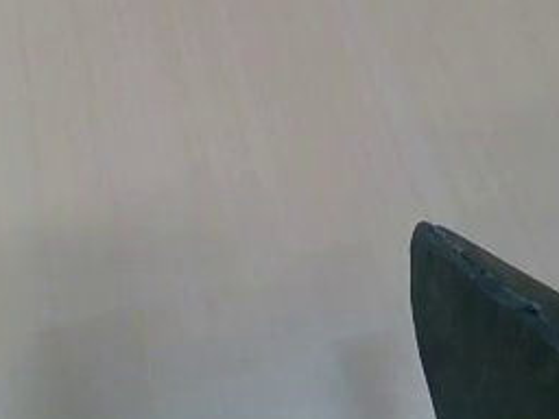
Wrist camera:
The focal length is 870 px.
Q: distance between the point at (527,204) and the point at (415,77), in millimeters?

42 millimeters.

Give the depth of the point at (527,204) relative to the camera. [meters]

0.208 meters.

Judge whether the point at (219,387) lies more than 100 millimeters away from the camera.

Yes.

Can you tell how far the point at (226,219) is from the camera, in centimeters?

20.4 centimeters.

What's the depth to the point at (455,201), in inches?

8.2 inches.

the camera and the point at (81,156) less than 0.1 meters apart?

No.

